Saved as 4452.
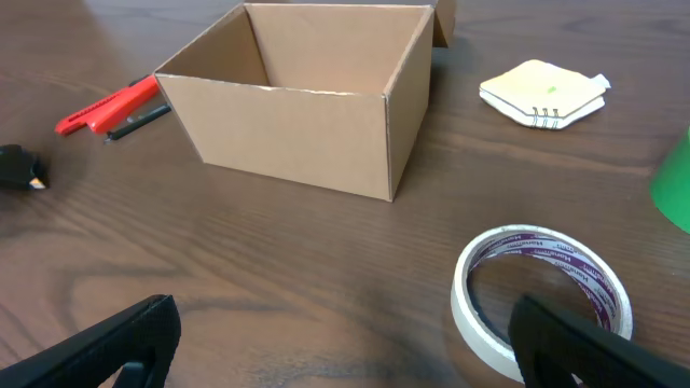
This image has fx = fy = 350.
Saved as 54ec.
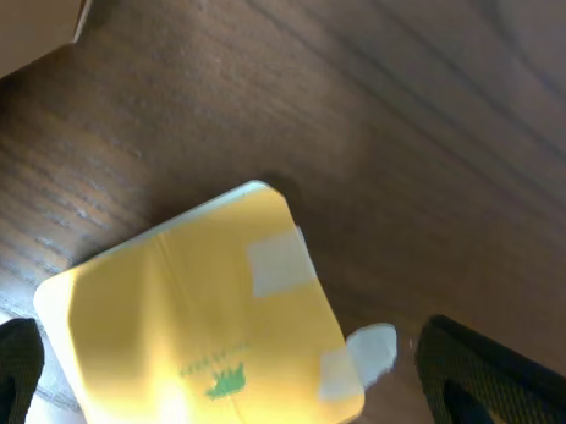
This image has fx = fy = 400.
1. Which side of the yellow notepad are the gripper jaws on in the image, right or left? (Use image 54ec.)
right
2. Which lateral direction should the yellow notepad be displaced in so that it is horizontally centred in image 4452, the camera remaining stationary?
left
